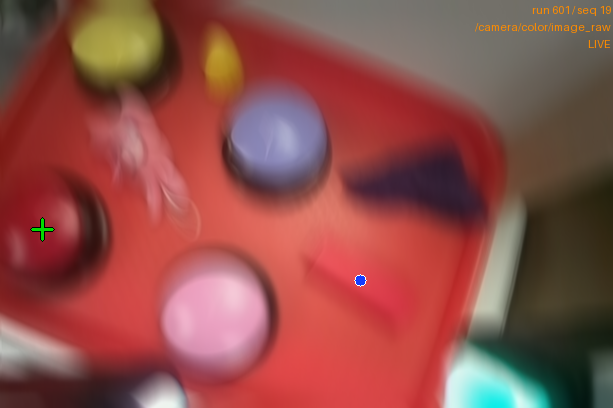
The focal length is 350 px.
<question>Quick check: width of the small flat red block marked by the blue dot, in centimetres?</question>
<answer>3.3 cm</answer>
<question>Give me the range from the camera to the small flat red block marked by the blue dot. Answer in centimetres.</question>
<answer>28.2 cm</answer>
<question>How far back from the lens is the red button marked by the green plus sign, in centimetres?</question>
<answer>22.4 cm</answer>
